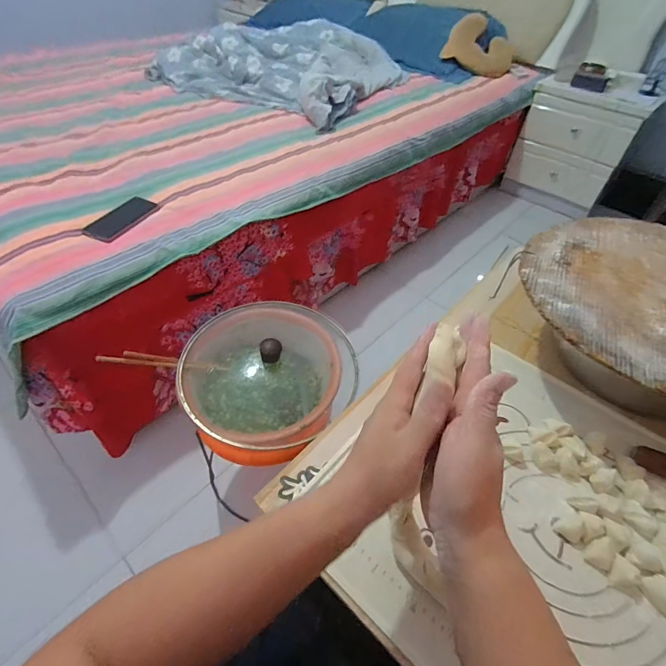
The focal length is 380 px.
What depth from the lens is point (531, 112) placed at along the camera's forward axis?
1.74 meters

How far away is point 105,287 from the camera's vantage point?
75.2 centimetres

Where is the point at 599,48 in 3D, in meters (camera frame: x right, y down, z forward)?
(1.216, -1.299, 1.730)

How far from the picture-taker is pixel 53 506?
1.13 m

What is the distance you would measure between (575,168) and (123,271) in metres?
1.89

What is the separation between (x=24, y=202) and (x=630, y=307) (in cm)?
117.1

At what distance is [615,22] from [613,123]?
19.72 inches

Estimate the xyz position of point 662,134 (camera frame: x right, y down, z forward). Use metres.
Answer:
(1.481, -0.890, 1.702)

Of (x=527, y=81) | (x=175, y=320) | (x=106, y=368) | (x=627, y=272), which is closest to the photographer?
(x=627, y=272)

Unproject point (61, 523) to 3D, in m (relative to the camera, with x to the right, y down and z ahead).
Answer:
(-0.808, 0.568, 1.130)

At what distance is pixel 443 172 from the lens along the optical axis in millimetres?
1477

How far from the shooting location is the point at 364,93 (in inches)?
56.25

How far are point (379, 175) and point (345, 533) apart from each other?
1.12m

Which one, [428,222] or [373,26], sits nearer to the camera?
[428,222]

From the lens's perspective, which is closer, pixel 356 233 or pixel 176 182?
pixel 176 182

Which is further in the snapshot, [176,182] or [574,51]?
[574,51]

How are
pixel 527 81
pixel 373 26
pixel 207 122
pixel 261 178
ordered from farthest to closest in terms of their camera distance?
pixel 373 26
pixel 527 81
pixel 207 122
pixel 261 178

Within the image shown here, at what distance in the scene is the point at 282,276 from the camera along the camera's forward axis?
3.621 ft

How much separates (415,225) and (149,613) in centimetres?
147.5

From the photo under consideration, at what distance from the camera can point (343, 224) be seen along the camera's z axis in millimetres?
1198

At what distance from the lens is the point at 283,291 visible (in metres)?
1.14

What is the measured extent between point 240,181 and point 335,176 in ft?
0.86

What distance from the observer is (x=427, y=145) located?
1309 millimetres
